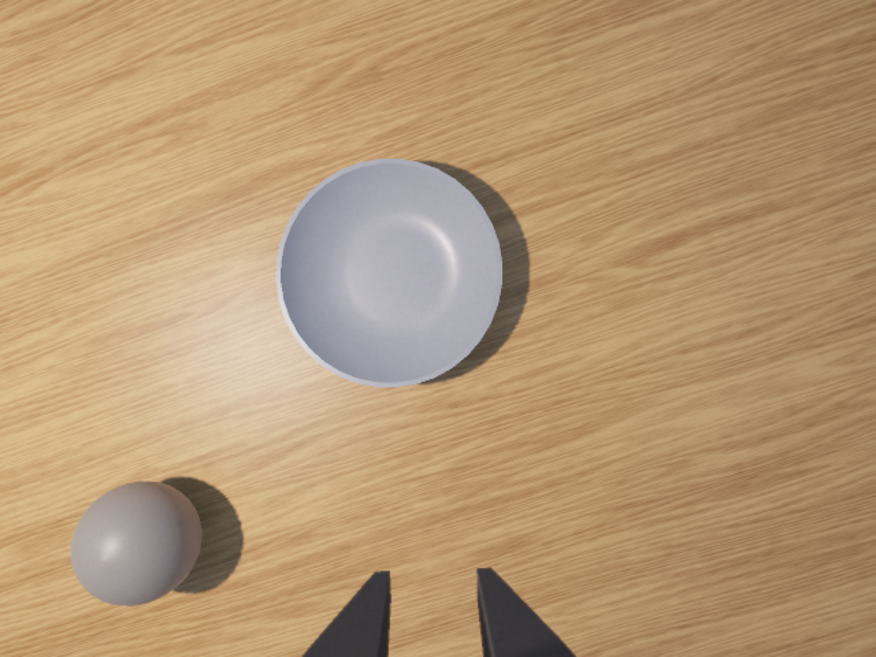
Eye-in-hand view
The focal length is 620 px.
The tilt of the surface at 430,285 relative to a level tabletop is 0°.
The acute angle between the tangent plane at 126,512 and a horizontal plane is 48°.
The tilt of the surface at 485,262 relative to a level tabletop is 47°.
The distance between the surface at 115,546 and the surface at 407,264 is 235 mm.
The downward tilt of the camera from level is 85°.
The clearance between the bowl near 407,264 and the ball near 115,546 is 119 mm.
